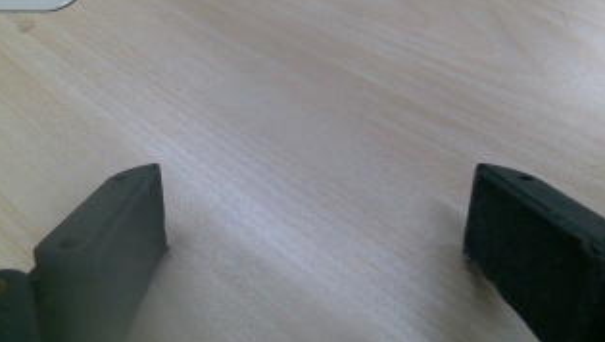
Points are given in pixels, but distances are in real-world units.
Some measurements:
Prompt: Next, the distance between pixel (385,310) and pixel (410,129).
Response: 0.052 metres.

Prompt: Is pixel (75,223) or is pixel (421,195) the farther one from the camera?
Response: Pixel (421,195).

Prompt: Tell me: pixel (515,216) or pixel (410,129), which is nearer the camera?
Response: Pixel (515,216).

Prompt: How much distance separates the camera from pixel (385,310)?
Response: 0.098 metres.

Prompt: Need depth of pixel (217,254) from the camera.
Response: 0.103 metres.

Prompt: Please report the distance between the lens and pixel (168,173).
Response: 0.113 metres.

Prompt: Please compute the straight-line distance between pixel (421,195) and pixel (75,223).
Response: 0.083 metres.

